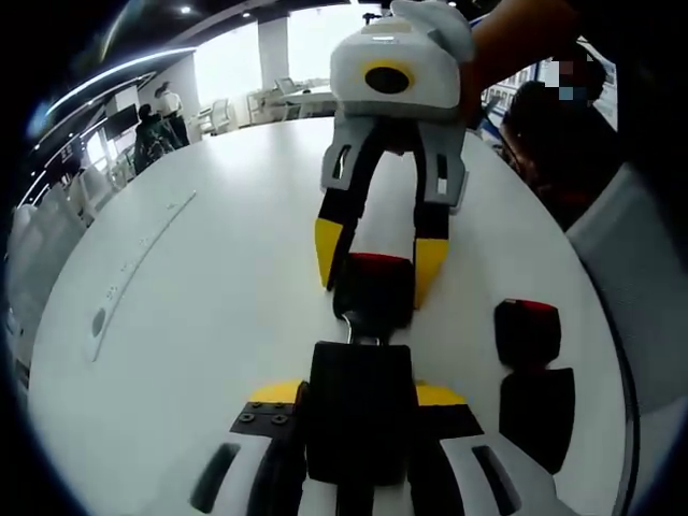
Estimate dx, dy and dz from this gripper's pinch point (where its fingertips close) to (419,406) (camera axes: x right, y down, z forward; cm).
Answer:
(2.4, -0.3, -3.4)

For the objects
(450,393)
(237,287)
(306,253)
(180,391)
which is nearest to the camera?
(450,393)

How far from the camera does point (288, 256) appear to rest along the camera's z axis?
0.193m

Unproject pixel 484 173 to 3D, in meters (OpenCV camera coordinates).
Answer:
(0.219, -0.171, 0.313)

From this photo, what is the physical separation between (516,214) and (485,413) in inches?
9.89

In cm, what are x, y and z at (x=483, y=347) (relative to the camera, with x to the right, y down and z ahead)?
(9.0, 5.1, 13.6)

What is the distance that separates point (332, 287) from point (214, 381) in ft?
0.369

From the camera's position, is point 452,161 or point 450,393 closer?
point 450,393

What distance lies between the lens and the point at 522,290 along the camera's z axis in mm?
165

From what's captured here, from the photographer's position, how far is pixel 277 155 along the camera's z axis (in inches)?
14.00

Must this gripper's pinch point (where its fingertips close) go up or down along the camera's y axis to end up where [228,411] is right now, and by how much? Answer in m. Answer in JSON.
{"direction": "down", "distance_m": 0.029}

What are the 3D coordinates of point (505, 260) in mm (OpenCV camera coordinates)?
(148, -14, 188)

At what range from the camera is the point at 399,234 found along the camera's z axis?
8.18 inches

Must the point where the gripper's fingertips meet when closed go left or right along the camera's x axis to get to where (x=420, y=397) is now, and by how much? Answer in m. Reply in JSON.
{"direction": "right", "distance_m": 0.026}

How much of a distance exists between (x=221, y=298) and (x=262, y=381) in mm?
81

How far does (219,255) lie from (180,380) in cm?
12.5

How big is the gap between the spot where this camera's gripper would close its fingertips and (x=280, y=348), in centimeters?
5.9

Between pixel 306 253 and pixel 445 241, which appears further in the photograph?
pixel 306 253

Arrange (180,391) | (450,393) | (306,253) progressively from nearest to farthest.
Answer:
(450,393) < (180,391) < (306,253)

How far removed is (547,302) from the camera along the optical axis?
0.155 metres

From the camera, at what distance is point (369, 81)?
9.9cm

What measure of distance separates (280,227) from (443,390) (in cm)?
20.1

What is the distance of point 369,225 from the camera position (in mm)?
217

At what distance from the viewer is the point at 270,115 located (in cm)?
312.2

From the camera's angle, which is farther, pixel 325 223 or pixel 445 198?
pixel 325 223

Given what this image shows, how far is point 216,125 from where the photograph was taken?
8.916 feet

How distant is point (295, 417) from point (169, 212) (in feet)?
1.210
